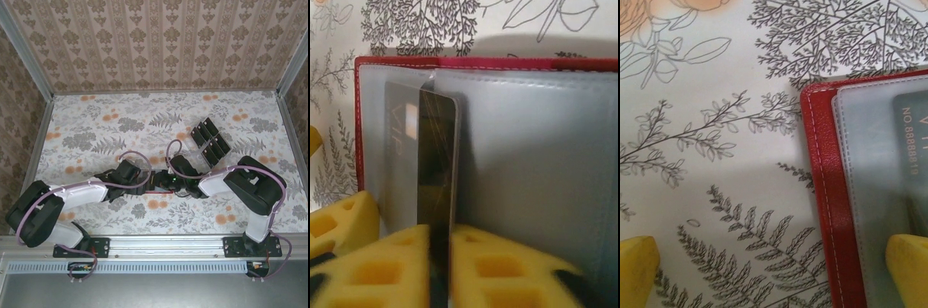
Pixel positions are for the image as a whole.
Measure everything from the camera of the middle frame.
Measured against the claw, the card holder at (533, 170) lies right.
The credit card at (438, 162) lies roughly 23 millimeters from the fingertips.
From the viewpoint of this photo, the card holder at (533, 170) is 75 millimeters away.
